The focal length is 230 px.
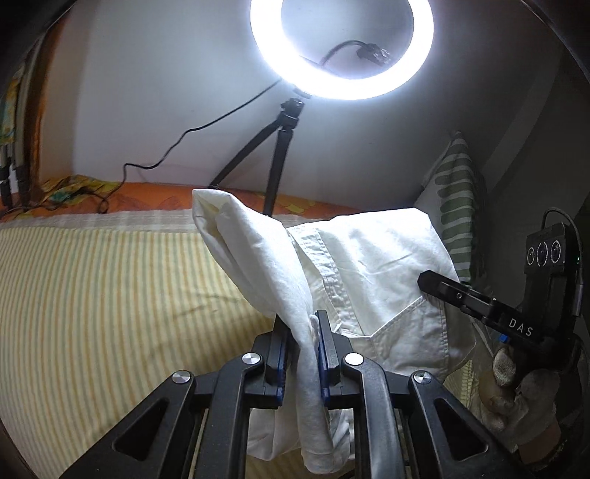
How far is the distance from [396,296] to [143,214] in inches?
12.20

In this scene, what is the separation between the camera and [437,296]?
162 millimetres

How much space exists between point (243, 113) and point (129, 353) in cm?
33.3

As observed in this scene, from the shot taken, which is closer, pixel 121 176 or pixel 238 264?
pixel 238 264

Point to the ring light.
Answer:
(340, 81)

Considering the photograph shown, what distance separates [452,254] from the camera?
592 millimetres

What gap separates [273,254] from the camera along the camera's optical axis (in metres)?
0.111

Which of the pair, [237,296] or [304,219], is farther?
[304,219]

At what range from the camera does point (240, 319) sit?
8.77 inches

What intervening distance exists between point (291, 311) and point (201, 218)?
2.91 inches

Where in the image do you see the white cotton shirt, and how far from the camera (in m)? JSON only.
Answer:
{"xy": [372, 265], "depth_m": 0.175}

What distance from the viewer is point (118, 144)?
0.222m

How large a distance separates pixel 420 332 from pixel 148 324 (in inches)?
9.47

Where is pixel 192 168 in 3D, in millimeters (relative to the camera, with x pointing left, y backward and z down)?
(171, -321, -141)

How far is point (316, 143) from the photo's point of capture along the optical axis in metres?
0.402

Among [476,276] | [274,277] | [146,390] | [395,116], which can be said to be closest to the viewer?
[274,277]

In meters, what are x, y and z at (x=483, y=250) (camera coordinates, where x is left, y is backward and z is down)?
(-0.969, -0.886, -0.027)

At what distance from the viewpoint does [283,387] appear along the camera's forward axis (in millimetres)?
69

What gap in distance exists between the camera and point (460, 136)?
527mm
